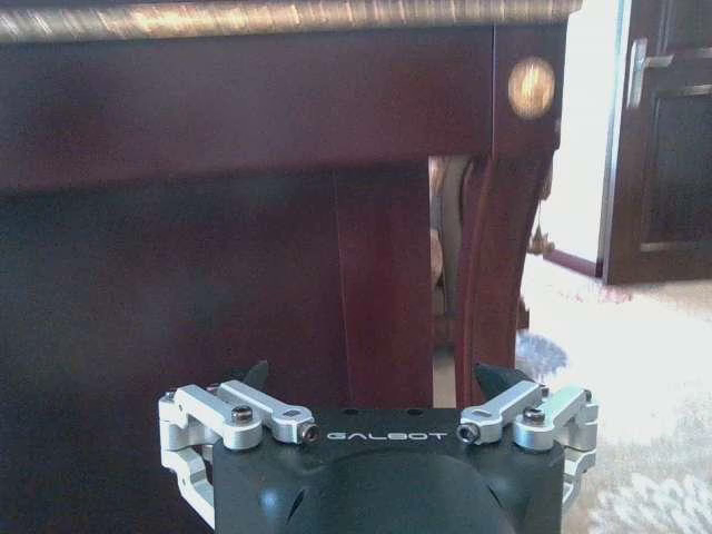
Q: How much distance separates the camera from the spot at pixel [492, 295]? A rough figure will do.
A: 50 cm
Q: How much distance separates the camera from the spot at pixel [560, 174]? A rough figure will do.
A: 225 cm
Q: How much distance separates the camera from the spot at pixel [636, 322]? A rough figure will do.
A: 157 cm
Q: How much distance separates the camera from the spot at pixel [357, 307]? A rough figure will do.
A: 87 cm
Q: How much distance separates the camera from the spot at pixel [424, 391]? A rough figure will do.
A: 94 cm
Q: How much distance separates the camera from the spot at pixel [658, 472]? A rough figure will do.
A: 87 cm
